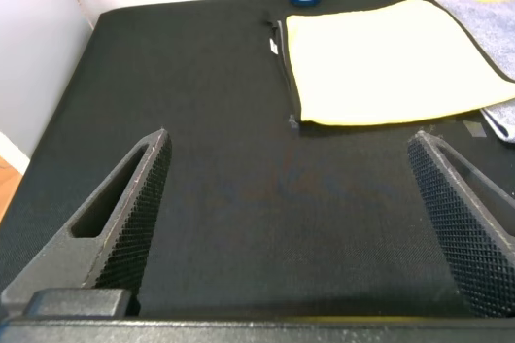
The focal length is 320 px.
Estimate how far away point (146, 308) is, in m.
0.295
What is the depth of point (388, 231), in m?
0.329
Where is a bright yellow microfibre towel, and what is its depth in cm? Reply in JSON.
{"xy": [391, 67], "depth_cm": 47.4}
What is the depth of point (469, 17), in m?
0.535
